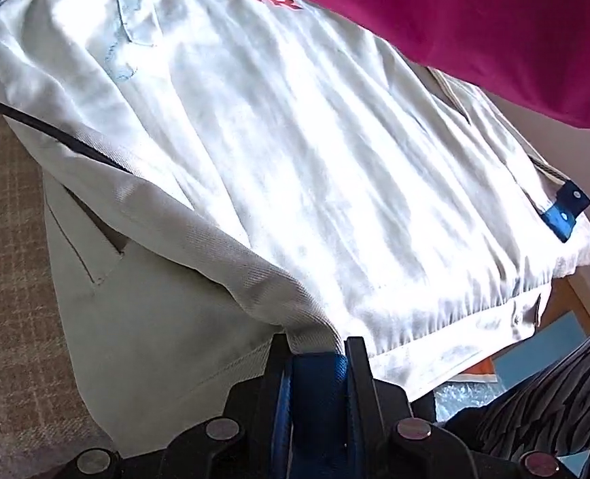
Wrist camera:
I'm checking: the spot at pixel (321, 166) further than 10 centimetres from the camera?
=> Yes
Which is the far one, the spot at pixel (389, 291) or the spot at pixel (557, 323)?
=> The spot at pixel (557, 323)
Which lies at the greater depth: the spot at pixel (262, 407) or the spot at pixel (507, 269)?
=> The spot at pixel (507, 269)
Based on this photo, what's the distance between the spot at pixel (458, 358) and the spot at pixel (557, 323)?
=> 80.3 centimetres
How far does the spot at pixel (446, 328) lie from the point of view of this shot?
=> 28.4 centimetres
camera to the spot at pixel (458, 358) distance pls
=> 30.5 centimetres
